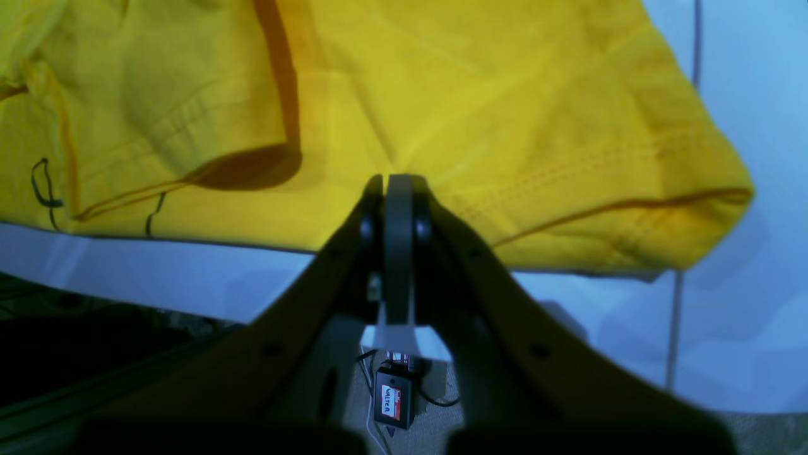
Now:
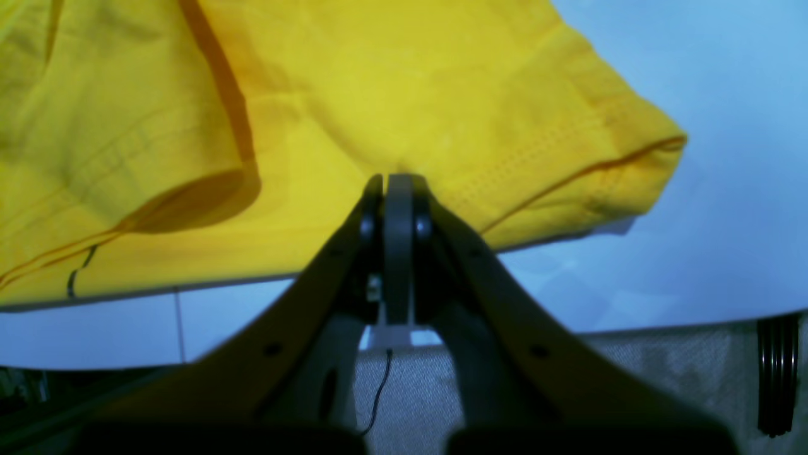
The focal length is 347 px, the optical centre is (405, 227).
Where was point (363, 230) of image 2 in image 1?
on the gripper
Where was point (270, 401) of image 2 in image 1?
on the gripper
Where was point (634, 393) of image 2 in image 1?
on the gripper
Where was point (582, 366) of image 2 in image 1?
on the gripper
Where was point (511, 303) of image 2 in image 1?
on the gripper
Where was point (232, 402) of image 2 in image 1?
on the gripper
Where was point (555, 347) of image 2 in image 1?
on the gripper
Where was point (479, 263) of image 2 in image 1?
on the gripper
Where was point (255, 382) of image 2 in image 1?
on the gripper
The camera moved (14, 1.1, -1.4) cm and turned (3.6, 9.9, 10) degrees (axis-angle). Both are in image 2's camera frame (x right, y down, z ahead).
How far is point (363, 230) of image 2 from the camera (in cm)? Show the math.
Same point in image 1: it moves with the camera, so can't triangulate
Estimated depth ≈ 9.0 cm
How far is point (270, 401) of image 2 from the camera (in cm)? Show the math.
Same point in image 1: it moves with the camera, so can't triangulate
Estimated depth ≈ 4.9 cm
